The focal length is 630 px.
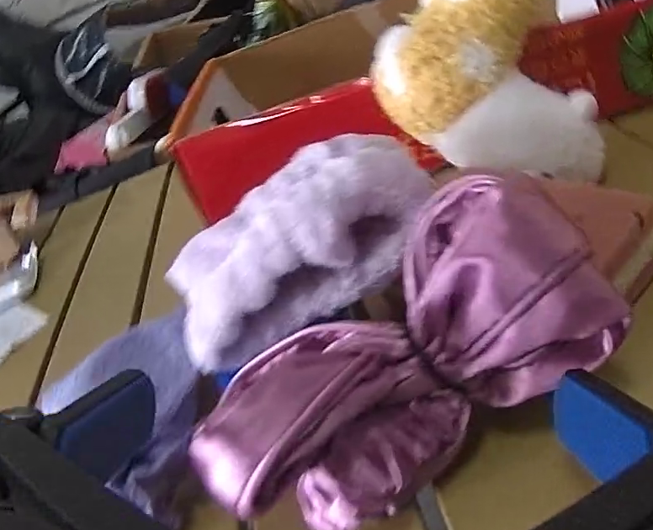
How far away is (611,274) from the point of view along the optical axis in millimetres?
199

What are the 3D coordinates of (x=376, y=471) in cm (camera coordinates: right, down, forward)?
(1.3, 5.5, 16.1)

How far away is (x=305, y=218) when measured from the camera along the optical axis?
200mm

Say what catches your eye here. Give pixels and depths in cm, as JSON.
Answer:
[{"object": "shiny purple cloth", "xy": [430, 367], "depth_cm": 17.3}]

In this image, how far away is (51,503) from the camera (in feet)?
0.232

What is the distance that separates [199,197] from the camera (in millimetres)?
355

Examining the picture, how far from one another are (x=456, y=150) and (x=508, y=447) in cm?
14.4

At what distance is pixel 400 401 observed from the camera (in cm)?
17.1

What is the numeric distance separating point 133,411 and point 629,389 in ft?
0.501

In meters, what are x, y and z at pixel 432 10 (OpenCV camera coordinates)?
(0.050, -0.120, 0.277)

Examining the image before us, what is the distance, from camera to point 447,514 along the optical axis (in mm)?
177

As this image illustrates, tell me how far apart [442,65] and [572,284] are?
14.3cm

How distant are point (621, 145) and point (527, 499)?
0.224m

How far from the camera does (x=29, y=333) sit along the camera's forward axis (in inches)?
14.62

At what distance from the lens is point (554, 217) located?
16.2cm

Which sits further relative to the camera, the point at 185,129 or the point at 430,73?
the point at 185,129

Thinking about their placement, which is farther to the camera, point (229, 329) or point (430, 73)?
point (430, 73)

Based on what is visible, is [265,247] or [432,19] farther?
[432,19]
